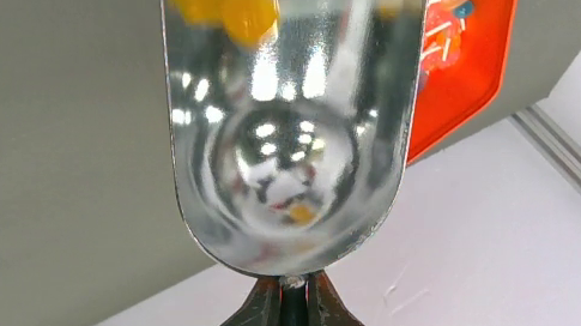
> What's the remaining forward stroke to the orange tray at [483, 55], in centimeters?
Approximately 25.8 centimeters.
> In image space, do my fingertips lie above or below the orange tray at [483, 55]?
The fingertips appear below the orange tray at [483, 55] in the shot.
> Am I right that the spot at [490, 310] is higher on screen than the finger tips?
No.
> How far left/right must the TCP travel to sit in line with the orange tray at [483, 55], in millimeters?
Should be 145 millimeters to the right.
